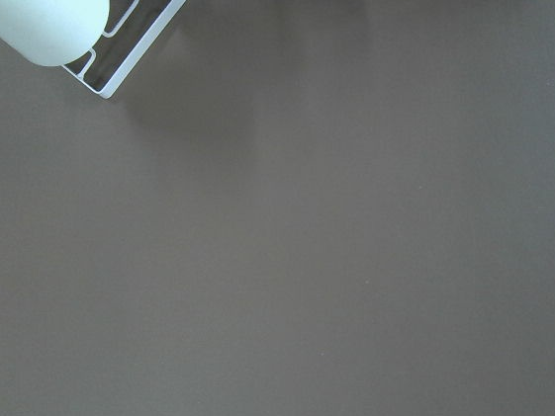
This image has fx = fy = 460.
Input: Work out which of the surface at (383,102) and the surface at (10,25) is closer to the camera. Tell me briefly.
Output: Should be the surface at (10,25).
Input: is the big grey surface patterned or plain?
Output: It's plain grey with just a few tiny light specks.
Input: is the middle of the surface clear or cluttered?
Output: The middle is clear, with no objects on it.
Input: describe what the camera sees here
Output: A mostly empty grey surface, with a rounded pale object and part of a white rack-like frame in the top left corner.
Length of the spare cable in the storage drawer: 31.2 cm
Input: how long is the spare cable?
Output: The spare cable is 31.2 cm long.
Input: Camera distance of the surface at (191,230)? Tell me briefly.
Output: Estimated at 376 millimetres.
